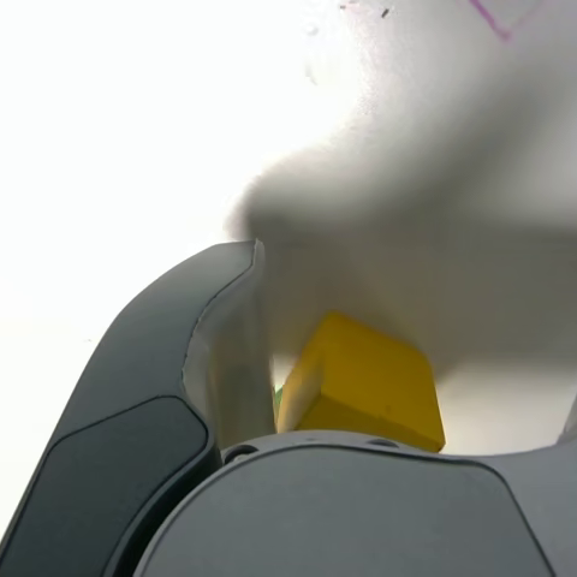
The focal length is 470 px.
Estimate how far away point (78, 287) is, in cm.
17.5
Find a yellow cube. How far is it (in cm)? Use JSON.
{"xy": [361, 381], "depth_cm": 13.9}
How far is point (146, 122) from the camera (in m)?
0.137
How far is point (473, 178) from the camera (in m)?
0.130
